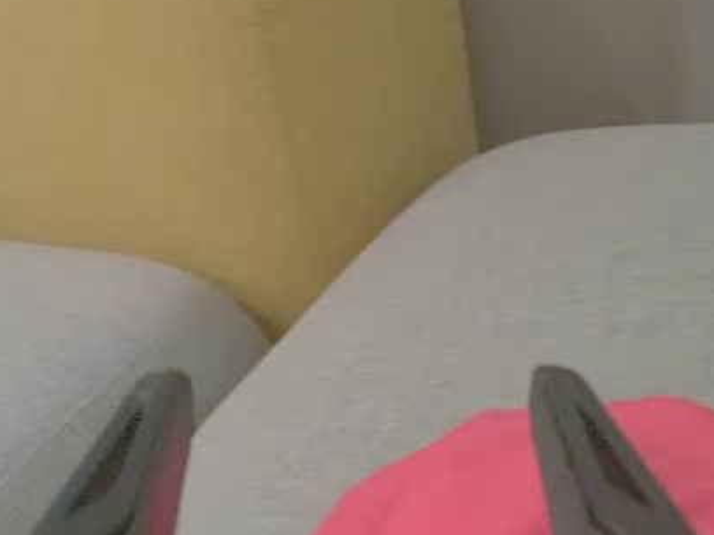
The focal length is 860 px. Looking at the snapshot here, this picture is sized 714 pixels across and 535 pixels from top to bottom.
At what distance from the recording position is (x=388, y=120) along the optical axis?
2.137 ft

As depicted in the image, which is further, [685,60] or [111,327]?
[685,60]

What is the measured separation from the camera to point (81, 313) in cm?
54.7

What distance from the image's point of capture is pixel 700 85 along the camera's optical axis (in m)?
0.770

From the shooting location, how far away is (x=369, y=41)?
621mm

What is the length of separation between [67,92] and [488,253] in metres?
0.346

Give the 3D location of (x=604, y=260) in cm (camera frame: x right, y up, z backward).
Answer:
(12.0, 0.3, -41.5)

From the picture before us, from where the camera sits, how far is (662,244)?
0.414m

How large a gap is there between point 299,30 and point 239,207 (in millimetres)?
128

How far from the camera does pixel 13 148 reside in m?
0.683

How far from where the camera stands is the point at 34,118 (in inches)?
25.76

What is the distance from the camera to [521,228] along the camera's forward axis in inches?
18.37

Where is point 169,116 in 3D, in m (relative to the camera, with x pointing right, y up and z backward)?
(-0.127, 0.102, -0.593)

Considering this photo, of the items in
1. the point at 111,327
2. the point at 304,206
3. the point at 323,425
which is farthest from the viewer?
the point at 304,206

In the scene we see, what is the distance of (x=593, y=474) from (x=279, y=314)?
56.5 cm

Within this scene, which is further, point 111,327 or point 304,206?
point 304,206

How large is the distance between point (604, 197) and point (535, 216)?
0.039 m

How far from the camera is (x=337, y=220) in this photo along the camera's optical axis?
2.046 ft

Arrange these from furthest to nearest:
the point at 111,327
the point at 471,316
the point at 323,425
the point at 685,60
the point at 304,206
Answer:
the point at 685,60, the point at 304,206, the point at 111,327, the point at 471,316, the point at 323,425

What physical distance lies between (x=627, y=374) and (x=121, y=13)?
0.406 meters

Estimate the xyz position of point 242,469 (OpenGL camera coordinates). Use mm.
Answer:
(-47, -83, -348)

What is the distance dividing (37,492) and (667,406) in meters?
0.339

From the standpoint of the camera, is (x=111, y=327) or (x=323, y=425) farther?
(x=111, y=327)
